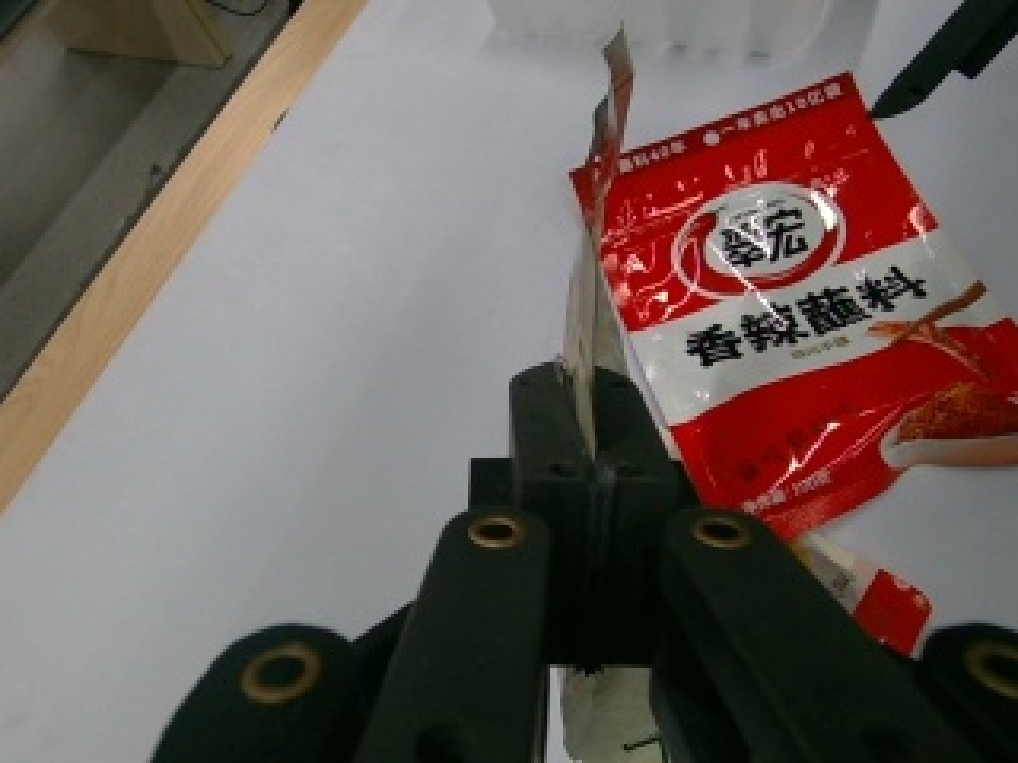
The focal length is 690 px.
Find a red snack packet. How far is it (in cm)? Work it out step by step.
Pixel: (841, 360)
Edge pixels: (640, 362), (962, 261)
Size in the image = sqrt((962 - 640)^2 + (362 - 261)^2) = 337 px
Actual size: about 15.5 cm
Distance = focal length * actual size / size in the image = 690 * 15.5 / 337 = 31.7 cm
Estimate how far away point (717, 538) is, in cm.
7.3
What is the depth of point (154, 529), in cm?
36.7
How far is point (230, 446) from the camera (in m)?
0.379
